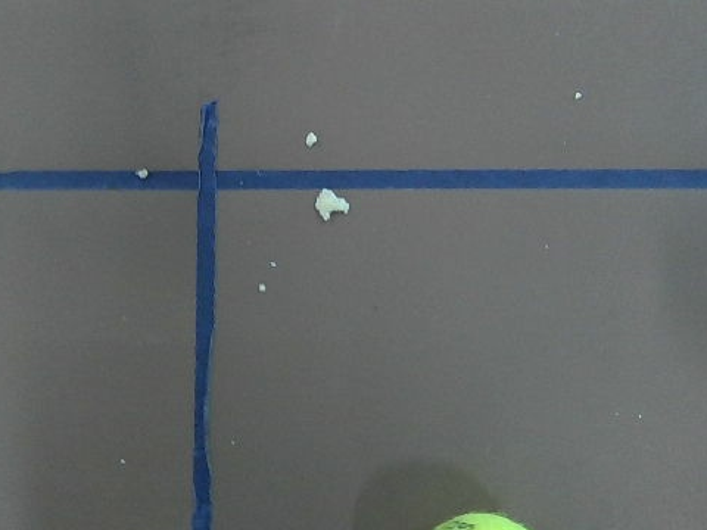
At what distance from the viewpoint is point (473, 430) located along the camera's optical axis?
343 millimetres

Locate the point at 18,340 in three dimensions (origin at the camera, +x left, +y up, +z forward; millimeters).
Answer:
(167, -38, 337)

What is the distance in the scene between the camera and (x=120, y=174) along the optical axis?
0.340 metres

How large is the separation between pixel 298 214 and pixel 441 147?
0.079 m

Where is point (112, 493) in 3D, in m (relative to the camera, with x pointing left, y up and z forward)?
(0.119, -0.114, 0.337)

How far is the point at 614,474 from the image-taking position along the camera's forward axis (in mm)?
345

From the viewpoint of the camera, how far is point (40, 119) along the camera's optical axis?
340 mm

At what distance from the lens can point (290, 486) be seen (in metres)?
0.340

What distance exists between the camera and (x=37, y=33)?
0.340 metres

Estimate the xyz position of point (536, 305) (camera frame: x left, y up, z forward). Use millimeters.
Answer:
(-92, -20, 345)

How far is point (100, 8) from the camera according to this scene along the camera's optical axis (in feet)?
1.121

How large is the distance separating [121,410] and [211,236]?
0.097 metres

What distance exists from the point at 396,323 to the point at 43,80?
216 mm

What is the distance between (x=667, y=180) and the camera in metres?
0.349

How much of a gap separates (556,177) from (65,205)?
247 millimetres

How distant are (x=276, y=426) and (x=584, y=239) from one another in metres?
0.181

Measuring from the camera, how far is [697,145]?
0.350 metres
